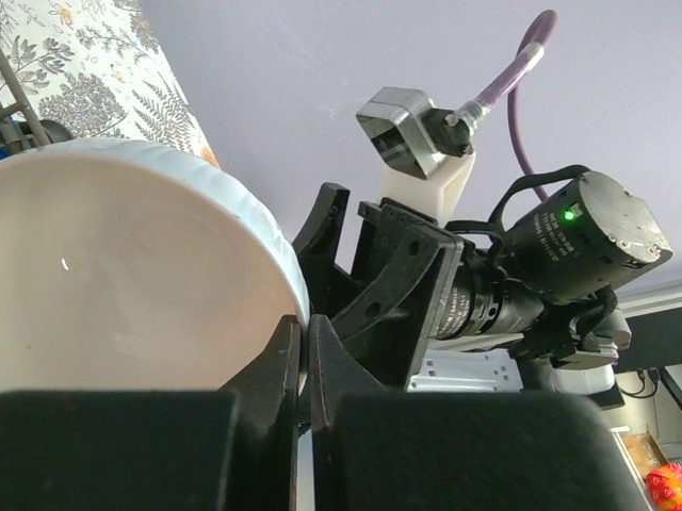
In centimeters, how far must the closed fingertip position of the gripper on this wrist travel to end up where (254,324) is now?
3.3

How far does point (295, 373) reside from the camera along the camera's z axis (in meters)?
0.092

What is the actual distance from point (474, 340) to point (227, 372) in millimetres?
175

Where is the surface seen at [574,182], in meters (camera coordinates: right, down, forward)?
(0.122, -0.038, 0.247)

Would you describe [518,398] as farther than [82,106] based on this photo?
No

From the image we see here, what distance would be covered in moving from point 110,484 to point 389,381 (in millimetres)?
208

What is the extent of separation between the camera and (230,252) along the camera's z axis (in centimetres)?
16.6

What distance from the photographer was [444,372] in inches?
18.50

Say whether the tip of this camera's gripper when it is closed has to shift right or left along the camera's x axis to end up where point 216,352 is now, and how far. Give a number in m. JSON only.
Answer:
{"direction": "left", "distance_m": 0.040}

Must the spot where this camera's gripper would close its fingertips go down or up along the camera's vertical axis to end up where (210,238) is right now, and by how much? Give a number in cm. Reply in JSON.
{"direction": "up", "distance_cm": 2.6}

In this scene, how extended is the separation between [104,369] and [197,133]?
44.0 centimetres

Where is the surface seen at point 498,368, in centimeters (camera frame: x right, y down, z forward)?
(17.1, 12.5, 51.0)

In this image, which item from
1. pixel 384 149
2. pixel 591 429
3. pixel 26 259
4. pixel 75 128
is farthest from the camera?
pixel 75 128

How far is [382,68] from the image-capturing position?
605 mm

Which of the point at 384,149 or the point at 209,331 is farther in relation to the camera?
the point at 384,149

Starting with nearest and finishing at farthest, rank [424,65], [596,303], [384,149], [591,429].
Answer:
[591,429]
[384,149]
[596,303]
[424,65]

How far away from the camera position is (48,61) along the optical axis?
347mm

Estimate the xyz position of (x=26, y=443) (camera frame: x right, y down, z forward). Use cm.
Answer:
(-2.2, 1.3, 3.0)

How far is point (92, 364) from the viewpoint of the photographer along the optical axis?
17.8 centimetres

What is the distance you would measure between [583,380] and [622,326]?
132mm

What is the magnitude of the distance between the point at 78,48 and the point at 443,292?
1.252ft

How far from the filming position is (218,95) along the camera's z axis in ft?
2.036

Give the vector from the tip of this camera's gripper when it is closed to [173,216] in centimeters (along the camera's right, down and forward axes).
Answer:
(-5.1, -3.5, 1.7)

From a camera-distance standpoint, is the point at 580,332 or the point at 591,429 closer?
the point at 591,429

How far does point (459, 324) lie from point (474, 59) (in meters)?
0.450

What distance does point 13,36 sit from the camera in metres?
0.319

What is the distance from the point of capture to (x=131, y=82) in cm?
45.2
